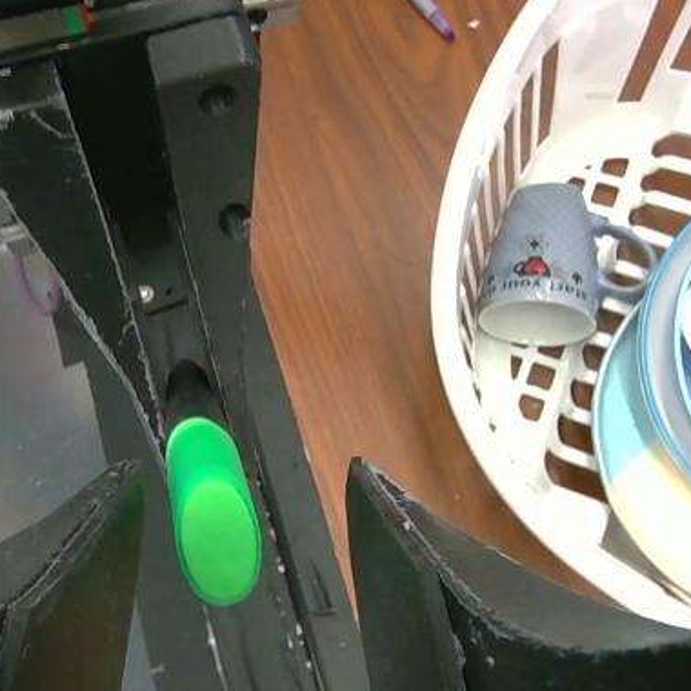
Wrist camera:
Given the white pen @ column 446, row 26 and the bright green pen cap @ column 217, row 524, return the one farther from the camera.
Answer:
white pen
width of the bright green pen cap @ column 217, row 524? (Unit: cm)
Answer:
1.4
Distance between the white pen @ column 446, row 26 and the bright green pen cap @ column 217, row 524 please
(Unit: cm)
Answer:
52.2
